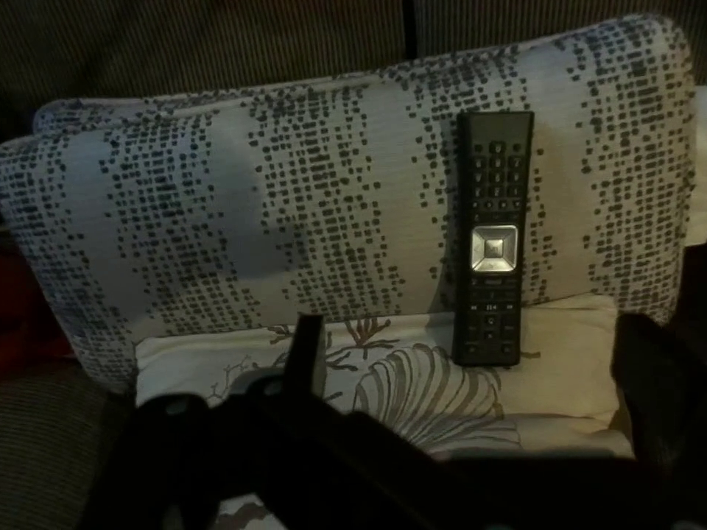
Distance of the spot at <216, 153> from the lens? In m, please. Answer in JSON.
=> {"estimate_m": 0.409}
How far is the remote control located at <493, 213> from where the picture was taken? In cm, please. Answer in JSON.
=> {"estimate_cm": 37.6}
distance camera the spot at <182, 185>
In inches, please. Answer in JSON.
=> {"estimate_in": 16.2}
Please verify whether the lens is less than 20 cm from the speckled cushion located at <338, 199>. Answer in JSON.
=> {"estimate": false}
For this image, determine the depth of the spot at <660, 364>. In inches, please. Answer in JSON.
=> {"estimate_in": 5.2}
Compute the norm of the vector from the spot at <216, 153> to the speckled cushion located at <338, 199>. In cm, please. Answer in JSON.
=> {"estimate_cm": 9.9}
